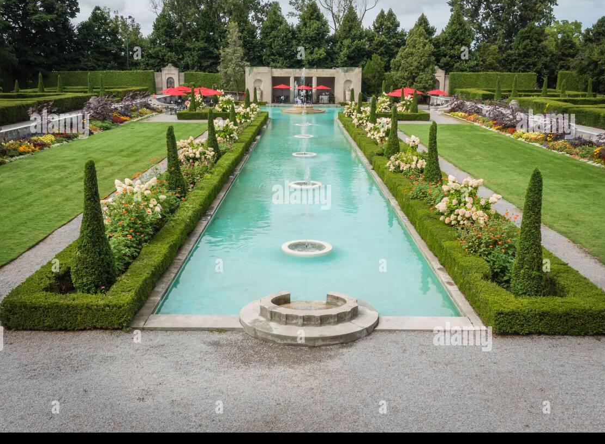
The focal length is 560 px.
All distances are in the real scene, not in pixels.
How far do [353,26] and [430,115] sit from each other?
950 inches

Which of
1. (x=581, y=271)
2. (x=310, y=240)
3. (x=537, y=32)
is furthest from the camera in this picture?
(x=537, y=32)

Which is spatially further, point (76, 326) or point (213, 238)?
point (213, 238)

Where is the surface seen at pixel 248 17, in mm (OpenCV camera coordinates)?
(-6219, -23536, 63808)

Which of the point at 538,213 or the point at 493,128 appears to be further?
the point at 493,128

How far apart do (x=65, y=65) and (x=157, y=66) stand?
30.7 ft

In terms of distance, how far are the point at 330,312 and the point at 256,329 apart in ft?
3.70

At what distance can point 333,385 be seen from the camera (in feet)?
22.0

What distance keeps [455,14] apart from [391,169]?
46.6 m

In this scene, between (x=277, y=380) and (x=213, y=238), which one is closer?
(x=277, y=380)

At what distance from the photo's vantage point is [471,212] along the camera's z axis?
11.2 m

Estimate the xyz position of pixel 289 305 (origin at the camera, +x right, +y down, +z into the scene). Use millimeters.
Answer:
(-204, 1352, 8995)

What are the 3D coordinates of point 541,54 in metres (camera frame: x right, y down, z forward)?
(25.17, -17.65, 58.50)

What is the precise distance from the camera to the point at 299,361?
732 centimetres

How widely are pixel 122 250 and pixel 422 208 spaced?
7.15 m

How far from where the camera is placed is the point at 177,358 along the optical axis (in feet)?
24.1

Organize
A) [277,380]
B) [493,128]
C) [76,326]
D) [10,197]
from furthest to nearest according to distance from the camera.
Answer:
1. [493,128]
2. [10,197]
3. [76,326]
4. [277,380]

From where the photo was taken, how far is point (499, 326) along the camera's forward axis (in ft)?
26.4

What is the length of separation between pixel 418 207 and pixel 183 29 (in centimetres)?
5590

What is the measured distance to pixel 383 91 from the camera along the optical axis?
4648 cm

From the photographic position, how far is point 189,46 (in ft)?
200

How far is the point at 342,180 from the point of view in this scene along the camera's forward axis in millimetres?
19717

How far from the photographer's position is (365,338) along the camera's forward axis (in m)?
8.04
